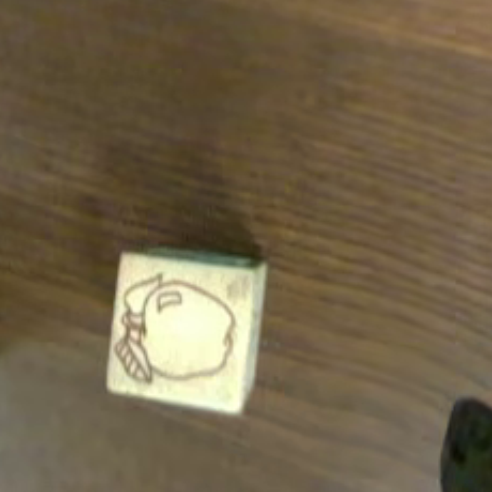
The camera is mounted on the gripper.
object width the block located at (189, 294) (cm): 3.1
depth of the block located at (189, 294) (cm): 14.6
